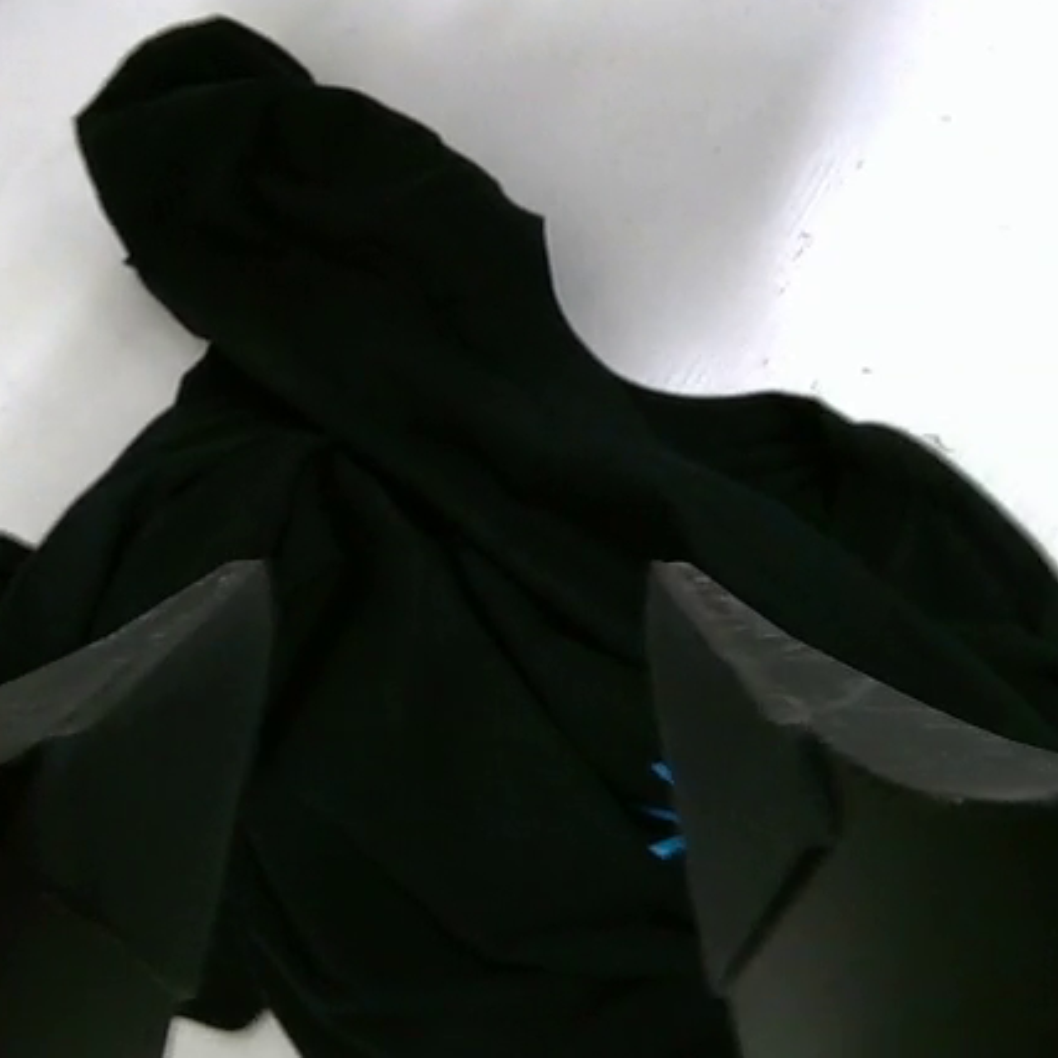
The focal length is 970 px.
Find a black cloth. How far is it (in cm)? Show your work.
Pixel: (392, 427)
Opposite edges: (261, 1005), (646, 392)
Size in the image = sqrt((646 - 261)^2 + (1005 - 392)^2) = 724 px
True size: about 23.2 cm
Distance from the camera = focal length * true size / size in the image = 970 * 23.2 / 724 = 31.1 cm
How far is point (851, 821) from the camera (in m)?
0.067
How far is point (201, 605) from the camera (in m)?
0.122
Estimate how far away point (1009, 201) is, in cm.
34.2
